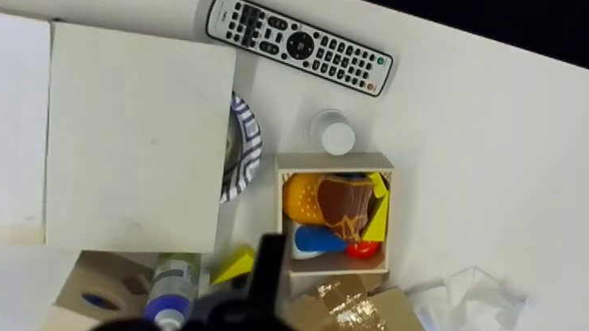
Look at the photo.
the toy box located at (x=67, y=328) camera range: 587 millimetres
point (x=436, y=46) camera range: 670 millimetres
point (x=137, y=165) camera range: 642 millimetres
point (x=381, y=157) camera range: 686 millimetres
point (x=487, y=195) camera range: 736 millimetres
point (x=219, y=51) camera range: 609 millimetres
